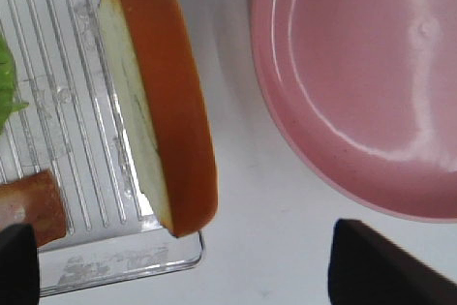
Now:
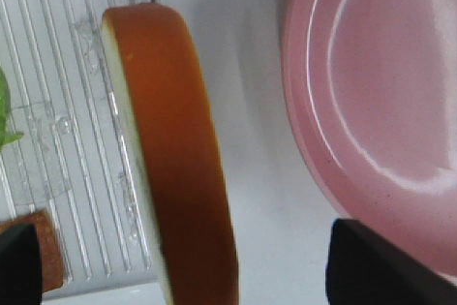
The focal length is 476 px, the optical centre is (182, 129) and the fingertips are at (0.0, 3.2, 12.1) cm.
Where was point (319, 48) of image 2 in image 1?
[283, 26]
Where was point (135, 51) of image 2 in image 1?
[135, 6]
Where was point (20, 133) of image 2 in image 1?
[26, 102]
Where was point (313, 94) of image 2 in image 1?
[278, 65]
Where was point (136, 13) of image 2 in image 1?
out of view
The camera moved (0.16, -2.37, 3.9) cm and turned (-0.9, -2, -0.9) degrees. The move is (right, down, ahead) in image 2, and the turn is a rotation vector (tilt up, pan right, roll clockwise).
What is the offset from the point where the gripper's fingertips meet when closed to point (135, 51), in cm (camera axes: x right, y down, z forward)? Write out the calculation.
In image 1: (135, 6)
Lens distortion: small
With the camera's turn undone = (135, 6) rotated by (0.9, 2, 0.9) degrees = (154, -2)
Disparity in y = -2 - 51 = -53 px
Pixels from centre = -2 - 129 = -131 px
Depth = (focal length * move down - pixels from centre * move ahead) / disparity = (476 * (-2.37) - (-131) * 3.9) / (-53) = (-1128.12 - (-510.9)) / (-53) = -617.22 / (-53) = 11.6 cm
Right of the camera = (x - centre x) * depth / focal length = (135 - 182) * 11.6 / 476 = -1.1 cm
Down from the camera = (y - centre y) * depth / focal length = (51 - 129) * 11.6 / 476 = -1.9 cm
From the fingertips = (right, down, depth) - fingertips = (-1.1, -1.9, 11.6) - (0.0, 3.2, 12.1) = (-1.1, -5.1, -0.5) cm
Is that point where the fingertips would close? no
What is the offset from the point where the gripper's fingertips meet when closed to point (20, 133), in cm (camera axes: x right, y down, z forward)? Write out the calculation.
In image 1: (26, 102)
Lens distortion: small
With the camera's turn undone = (26, 102) rotated by (0.9, 2, 0.9) degrees = (45, 93)
Disparity in y = 93 - 133 = -40 px
Pixels from centre = 93 - 129 = -36 px
Depth = (focal length * move down - pixels from centre * move ahead) / disparity = (476 * (-2.37) - (-36) * 3.9) / (-40) = (-1128.12 - (-140.4)) / (-40) = -987.72 / (-40) = 24.7 cm
Right of the camera = (x - centre x) * depth / focal length = (20 - 182) * 24.7 / 476 = -8.4 cm
Down from the camera = (y - centre y) * depth / focal length = (133 - 129) * 24.7 / 476 = 0.2 cm
From the fingertips = (right, down, depth) - fingertips = (-8.4, 0.2, 24.7) - (0.0, 3.2, 12.1) = (-8.4, -3.0, 12.6) cm
Is that point where the fingertips would close? no
